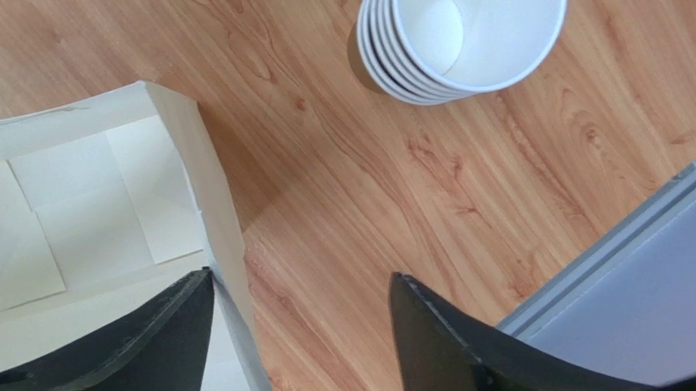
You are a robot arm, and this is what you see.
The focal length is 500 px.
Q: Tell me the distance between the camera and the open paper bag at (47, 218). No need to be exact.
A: Roughly 38 cm from the viewpoint.
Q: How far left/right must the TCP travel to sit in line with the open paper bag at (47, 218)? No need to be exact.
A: From here, 20 cm left.
